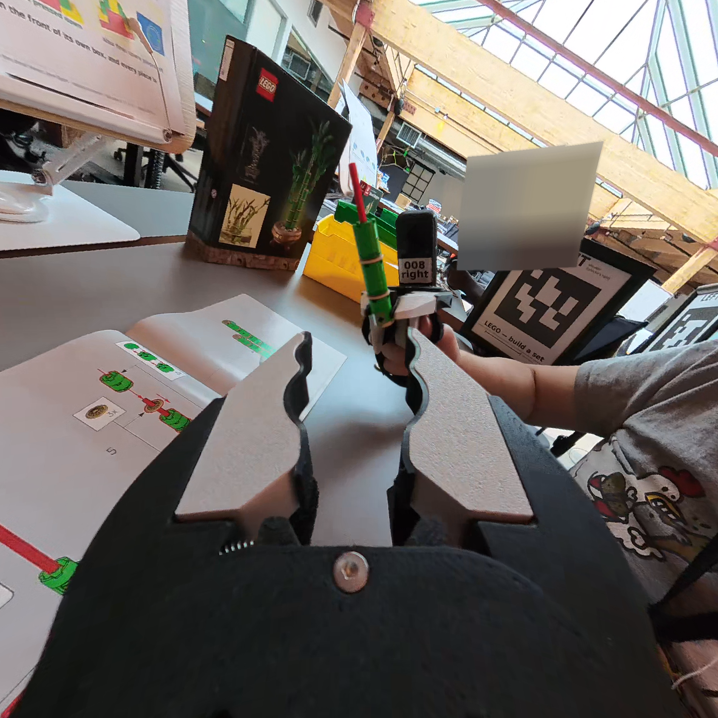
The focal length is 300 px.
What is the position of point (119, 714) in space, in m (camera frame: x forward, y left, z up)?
(0.038, 0.029, -0.044)

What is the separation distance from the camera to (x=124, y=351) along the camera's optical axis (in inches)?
9.58

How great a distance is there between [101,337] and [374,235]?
0.747 ft

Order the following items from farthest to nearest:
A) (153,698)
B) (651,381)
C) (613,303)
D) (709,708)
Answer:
1. (613,303)
2. (651,381)
3. (709,708)
4. (153,698)

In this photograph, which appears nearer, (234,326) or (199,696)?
(199,696)

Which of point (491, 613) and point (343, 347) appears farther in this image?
point (343, 347)

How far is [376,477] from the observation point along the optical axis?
0.942 feet

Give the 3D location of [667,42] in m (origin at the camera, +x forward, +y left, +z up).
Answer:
(4.633, -4.718, 4.846)

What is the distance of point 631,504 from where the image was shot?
0.312m

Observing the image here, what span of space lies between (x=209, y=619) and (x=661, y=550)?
0.402 m

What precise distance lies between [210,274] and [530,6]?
7710mm

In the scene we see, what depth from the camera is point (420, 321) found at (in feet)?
0.985

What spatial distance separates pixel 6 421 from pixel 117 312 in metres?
0.142

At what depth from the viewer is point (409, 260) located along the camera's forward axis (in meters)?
0.358

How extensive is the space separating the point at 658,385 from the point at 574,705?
47.5 cm

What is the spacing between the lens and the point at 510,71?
4766 millimetres

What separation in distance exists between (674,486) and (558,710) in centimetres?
38.7

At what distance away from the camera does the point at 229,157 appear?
1.281 ft

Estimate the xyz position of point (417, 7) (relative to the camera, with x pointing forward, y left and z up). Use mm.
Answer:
(4834, -930, 5596)

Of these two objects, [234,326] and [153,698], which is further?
[234,326]

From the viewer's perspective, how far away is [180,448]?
3.03 inches

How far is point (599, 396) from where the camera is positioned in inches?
16.16

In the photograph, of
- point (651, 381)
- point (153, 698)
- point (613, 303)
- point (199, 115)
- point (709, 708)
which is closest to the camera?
point (153, 698)
